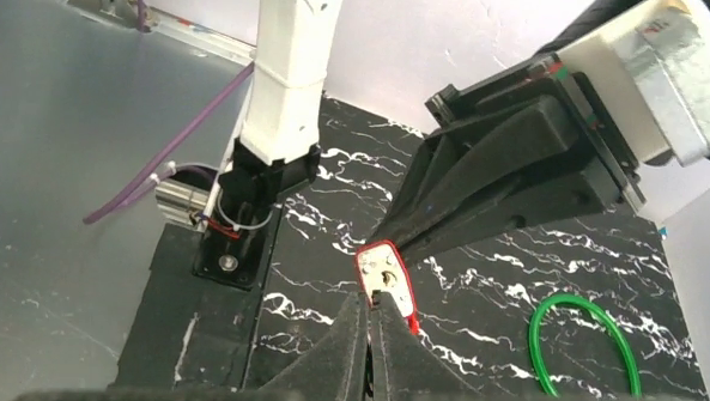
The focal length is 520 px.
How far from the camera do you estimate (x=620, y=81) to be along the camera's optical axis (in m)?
0.19

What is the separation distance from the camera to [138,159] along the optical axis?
2.085 feet

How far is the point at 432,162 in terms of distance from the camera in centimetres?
26.5

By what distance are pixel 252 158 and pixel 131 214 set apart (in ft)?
0.56

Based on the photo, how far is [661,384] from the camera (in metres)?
0.73

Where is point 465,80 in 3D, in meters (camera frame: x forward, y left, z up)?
(0.832, -0.176, 0.189)

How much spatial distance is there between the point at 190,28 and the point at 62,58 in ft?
0.63

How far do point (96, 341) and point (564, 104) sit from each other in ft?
1.55

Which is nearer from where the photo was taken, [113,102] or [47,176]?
[47,176]

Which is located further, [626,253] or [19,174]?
[626,253]

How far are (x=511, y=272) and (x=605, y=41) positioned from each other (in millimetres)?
606

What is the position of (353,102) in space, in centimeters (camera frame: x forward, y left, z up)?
(85.2, 0.1, 15.7)

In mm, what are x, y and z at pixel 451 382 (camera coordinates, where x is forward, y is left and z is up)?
(81, -16, -29)

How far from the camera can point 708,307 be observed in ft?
2.75

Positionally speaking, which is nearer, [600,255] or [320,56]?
[320,56]

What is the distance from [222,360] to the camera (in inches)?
20.80

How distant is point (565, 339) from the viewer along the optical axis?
0.72 metres

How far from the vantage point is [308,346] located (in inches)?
22.47

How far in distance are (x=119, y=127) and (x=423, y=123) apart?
458mm

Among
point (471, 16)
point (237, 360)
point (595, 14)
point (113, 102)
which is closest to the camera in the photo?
point (595, 14)

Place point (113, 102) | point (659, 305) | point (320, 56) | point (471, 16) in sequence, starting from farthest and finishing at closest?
point (659, 305)
point (471, 16)
point (113, 102)
point (320, 56)

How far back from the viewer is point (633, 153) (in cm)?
20.9

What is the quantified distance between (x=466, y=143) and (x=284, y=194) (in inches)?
12.48
